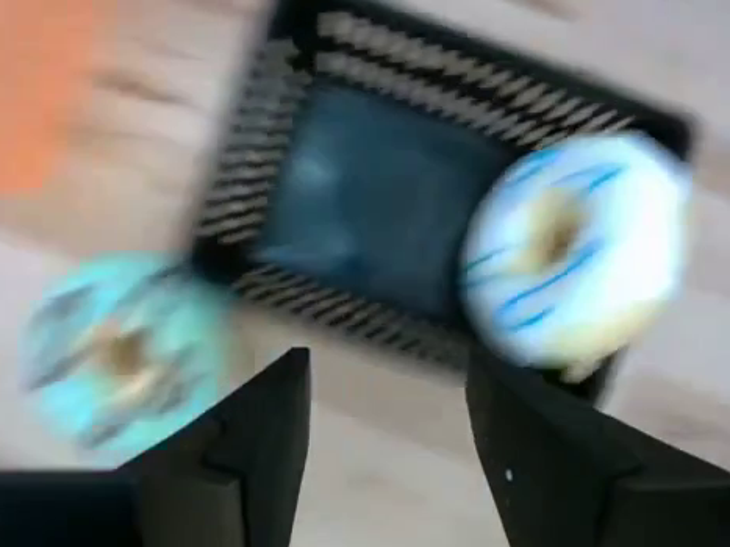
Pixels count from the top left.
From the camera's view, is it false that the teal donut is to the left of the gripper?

no

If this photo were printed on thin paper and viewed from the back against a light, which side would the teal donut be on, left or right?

right

